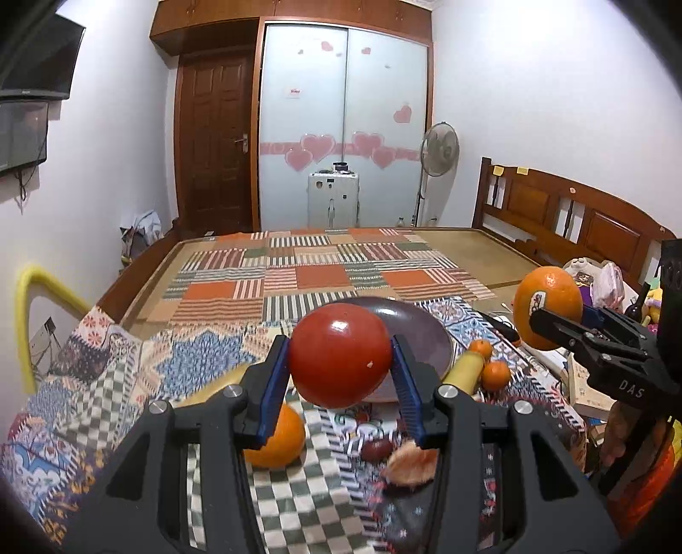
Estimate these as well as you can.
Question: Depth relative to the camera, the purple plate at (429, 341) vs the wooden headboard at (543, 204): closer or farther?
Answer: Closer.

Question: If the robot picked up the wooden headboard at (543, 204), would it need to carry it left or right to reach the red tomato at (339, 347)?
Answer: Left.

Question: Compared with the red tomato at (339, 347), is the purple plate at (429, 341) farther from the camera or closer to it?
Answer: Farther.

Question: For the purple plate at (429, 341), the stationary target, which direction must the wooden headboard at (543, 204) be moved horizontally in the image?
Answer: Left.

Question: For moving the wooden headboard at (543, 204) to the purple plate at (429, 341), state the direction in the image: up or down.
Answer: Down.

